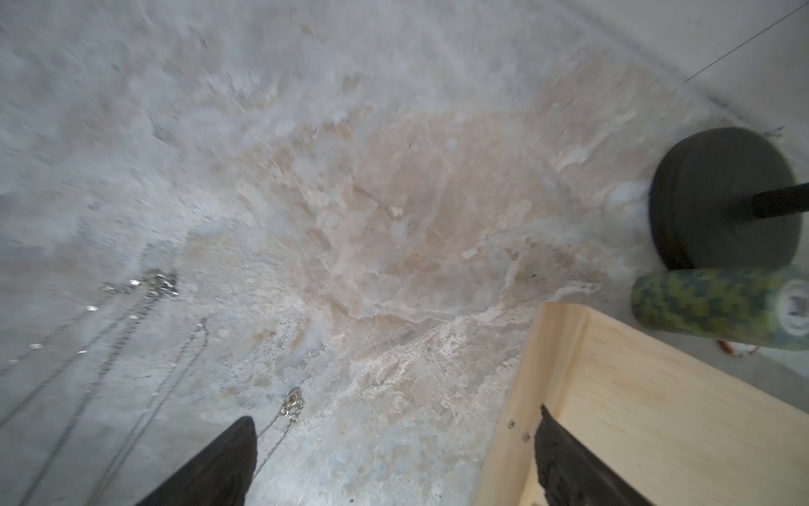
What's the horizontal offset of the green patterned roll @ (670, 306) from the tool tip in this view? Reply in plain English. 175 mm to the right, approximately.
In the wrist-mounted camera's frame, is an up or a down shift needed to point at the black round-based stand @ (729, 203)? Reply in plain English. Up, in the image.
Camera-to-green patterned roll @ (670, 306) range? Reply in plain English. The depth is 179 mm.
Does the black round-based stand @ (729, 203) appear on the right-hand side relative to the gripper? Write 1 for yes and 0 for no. 1
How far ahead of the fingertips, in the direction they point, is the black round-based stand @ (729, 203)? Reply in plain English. Still 139 mm.
